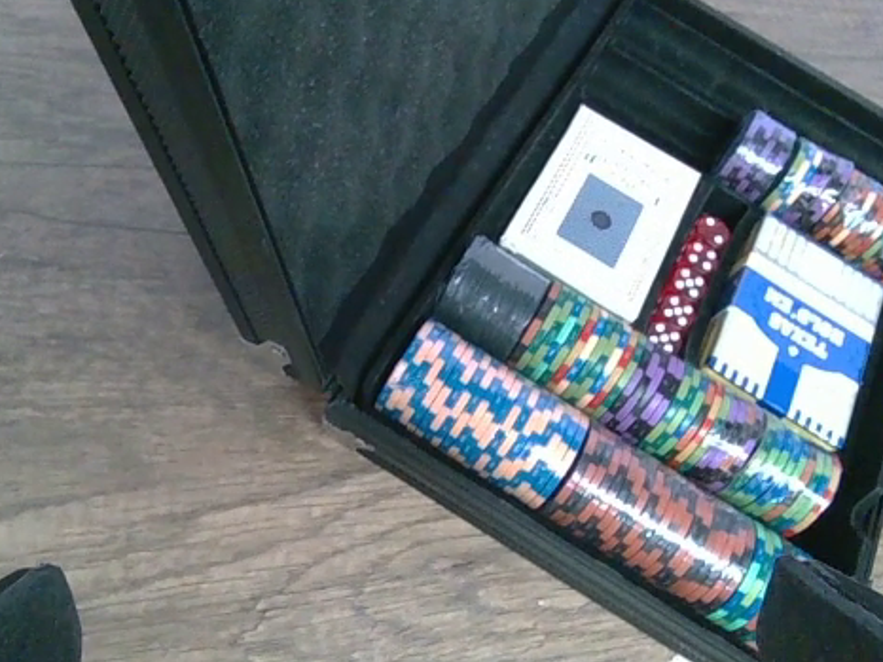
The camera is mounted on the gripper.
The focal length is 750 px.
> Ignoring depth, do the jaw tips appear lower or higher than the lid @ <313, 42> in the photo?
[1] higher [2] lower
2
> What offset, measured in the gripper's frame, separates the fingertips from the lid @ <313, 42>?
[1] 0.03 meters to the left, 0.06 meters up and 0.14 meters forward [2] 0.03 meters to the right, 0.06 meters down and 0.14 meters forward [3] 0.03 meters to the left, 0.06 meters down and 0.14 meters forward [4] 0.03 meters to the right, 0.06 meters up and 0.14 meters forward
1
